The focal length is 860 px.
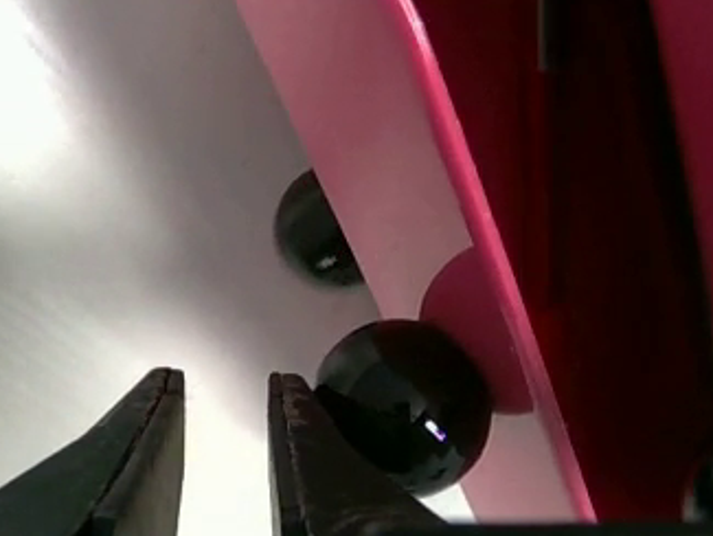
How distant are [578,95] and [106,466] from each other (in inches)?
3.28

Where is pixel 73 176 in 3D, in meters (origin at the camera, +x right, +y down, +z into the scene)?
(-0.068, -0.022, 0.201)

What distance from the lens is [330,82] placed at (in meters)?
0.138

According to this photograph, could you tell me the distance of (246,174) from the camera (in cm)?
22.5

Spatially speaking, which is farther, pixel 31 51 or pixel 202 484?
pixel 202 484

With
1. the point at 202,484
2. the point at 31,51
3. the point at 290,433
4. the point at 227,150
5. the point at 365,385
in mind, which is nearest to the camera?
the point at 290,433

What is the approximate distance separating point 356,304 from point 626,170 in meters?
0.133

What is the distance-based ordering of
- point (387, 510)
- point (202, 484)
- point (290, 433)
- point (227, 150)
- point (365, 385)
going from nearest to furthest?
1. point (387, 510)
2. point (290, 433)
3. point (365, 385)
4. point (227, 150)
5. point (202, 484)

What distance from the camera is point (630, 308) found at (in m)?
0.139

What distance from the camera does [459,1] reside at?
4.91 inches

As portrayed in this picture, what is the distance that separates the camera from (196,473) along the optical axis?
248 mm

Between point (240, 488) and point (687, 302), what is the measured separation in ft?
0.533

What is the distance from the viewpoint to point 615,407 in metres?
0.138

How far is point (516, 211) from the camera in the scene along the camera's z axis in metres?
0.131

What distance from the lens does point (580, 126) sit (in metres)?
0.130

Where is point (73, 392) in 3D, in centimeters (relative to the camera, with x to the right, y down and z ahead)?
(-7.4, 3.3, 21.9)

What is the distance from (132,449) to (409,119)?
0.057m

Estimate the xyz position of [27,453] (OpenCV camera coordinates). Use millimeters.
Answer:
(-87, 49, 218)

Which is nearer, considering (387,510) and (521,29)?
(387,510)

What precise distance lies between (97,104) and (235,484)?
0.399 ft

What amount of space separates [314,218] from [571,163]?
0.073 meters

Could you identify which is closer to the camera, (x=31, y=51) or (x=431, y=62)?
(x=431, y=62)

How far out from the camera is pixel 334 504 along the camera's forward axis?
3.43 inches
